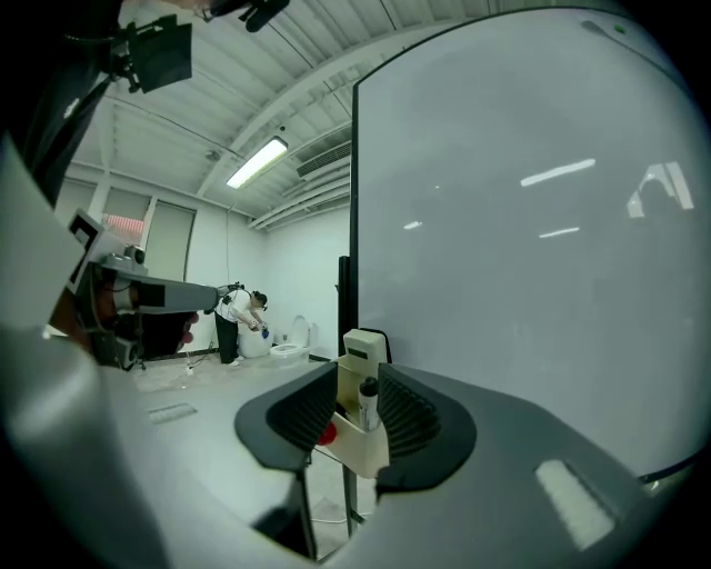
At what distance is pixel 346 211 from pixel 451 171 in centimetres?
247.8

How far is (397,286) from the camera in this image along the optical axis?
0.239 meters

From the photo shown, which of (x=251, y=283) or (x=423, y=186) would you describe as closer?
(x=423, y=186)

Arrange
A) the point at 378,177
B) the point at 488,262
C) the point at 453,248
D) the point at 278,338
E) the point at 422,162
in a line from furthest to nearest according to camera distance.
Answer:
the point at 278,338 > the point at 378,177 > the point at 422,162 > the point at 453,248 > the point at 488,262

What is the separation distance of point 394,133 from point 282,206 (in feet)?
9.097

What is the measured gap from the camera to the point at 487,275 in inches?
6.25

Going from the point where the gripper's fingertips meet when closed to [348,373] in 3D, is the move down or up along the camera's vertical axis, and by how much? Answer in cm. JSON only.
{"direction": "down", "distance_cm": 7.4}

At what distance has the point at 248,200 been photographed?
2.669 meters

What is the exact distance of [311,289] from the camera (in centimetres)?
274.0

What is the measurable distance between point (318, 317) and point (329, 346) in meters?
0.495

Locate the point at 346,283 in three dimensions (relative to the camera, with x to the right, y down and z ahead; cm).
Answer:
(-2.0, 0.4, 30.0)

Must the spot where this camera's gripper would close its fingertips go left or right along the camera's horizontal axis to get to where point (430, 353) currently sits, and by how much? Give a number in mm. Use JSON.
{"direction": "right", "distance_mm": 103}

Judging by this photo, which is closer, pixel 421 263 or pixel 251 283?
pixel 421 263

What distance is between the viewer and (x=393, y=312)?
241mm

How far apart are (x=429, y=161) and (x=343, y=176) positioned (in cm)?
212.1

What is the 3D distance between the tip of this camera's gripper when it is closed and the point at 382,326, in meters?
0.154

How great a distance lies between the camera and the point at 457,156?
17.4cm

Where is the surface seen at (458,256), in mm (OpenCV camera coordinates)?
(120, -31, 182)

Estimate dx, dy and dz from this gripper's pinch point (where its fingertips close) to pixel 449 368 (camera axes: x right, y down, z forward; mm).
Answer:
(122, 56, 75)

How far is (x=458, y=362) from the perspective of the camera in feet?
0.574

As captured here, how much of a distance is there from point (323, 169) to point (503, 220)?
219.5 centimetres

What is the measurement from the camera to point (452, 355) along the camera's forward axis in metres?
0.181

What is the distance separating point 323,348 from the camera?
2.567 meters

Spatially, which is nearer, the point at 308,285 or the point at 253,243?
the point at 308,285

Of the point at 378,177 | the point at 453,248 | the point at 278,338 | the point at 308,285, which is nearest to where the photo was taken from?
the point at 453,248

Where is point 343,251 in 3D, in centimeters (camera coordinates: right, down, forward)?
(-20.1, -44.8, 245.9)

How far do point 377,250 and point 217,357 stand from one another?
3303 millimetres
